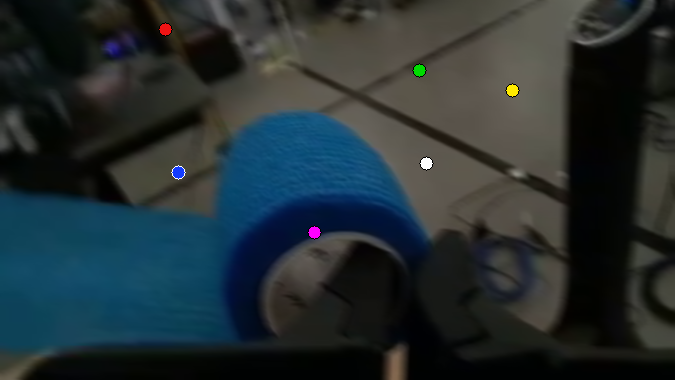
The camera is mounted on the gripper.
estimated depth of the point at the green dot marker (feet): 10.4
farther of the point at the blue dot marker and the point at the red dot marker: point at the blue dot marker
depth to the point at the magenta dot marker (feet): 0.3
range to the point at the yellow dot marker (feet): 8.6
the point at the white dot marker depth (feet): 7.6
